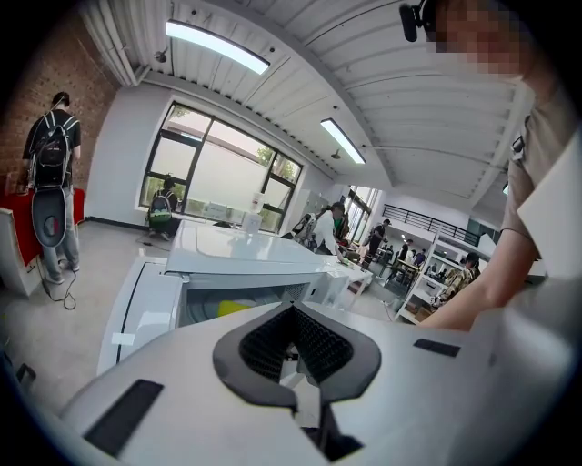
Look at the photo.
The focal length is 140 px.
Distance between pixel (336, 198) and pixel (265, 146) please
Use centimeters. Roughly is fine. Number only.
306
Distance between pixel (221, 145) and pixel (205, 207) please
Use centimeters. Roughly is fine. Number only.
146
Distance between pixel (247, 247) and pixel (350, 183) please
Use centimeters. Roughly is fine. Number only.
445
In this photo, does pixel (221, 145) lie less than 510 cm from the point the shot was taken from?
Yes.
